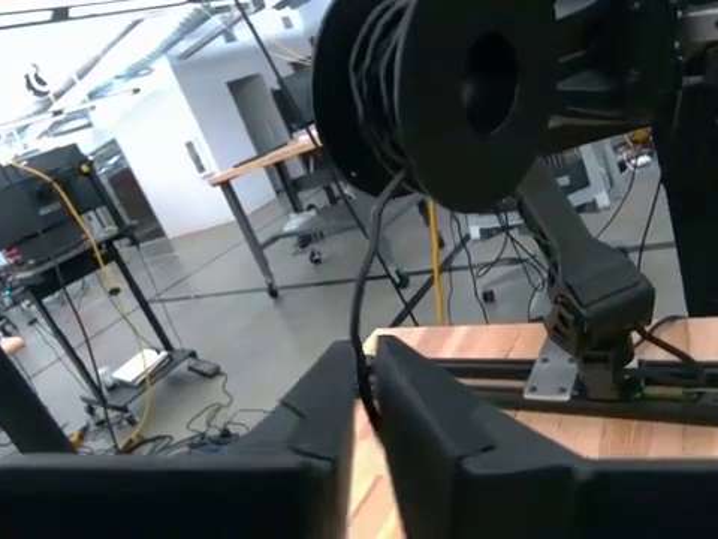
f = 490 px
depth from camera for pixel (x=633, y=163)
Reply in plain English. -> Roughly 10.2ft from the viewpoint.
How much distance lies between pixel (x=214, y=349) and pixel (x=486, y=252), point to point? Reply in plain English. -> My estimate is 6.0ft.
Which is nearer to us in this shot, pixel (x=214, y=349) or pixel (x=576, y=390)? Reply in plain English. -> The closer one is pixel (x=576, y=390).
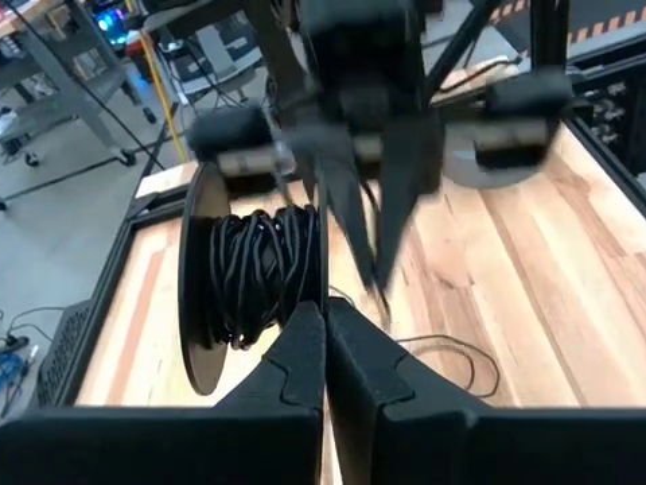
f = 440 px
depth from camera for pixel (x=629, y=54)
Reply in plain English. -> Roughly 2.2ft from the viewpoint.
How much distance lies between pixel (x=216, y=307) and pixel (x=611, y=278), point to point? Reply in plain English. -> My estimate is 1.5ft.
Which is nearer to us in this shot, pixel (x=129, y=125) or pixel (x=248, y=363)? Reply in plain English. -> The closer one is pixel (x=248, y=363).
